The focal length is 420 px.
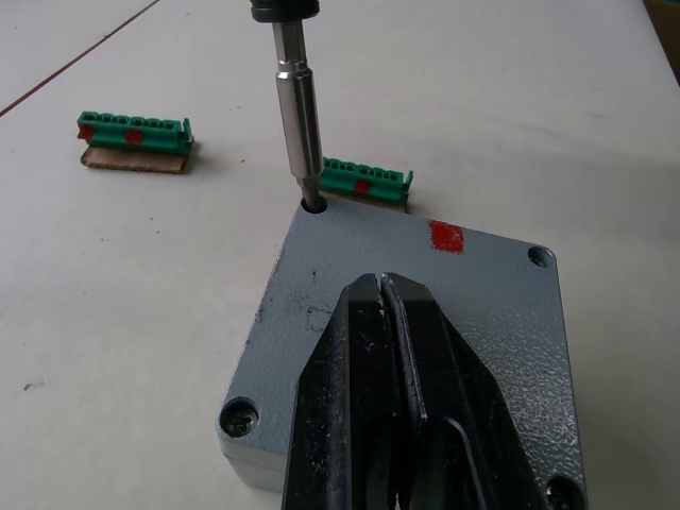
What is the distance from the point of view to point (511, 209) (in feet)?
0.689

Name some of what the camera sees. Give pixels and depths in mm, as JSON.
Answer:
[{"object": "lid", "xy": [485, 308], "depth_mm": 108}]

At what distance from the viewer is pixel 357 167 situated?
191mm

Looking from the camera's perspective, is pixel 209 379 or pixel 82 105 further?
pixel 82 105

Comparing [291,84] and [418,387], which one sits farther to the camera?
[291,84]

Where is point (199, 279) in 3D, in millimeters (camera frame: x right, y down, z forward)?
(-56, 10, 164)

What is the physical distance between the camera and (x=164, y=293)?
0.519ft

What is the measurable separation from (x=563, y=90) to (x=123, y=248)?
29.6 cm

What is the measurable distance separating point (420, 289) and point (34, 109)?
223 mm

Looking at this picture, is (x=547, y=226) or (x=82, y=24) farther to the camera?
(x=82, y=24)

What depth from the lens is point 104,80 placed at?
0.232 meters

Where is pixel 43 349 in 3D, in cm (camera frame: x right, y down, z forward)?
(-10.1, 3.2, 13.9)

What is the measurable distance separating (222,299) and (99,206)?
0.073 m

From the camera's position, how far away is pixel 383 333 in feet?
0.245

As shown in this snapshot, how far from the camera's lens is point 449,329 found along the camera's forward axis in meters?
0.082

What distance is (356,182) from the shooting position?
190 millimetres

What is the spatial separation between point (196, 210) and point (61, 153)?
74 millimetres

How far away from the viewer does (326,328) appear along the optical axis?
8.7 cm
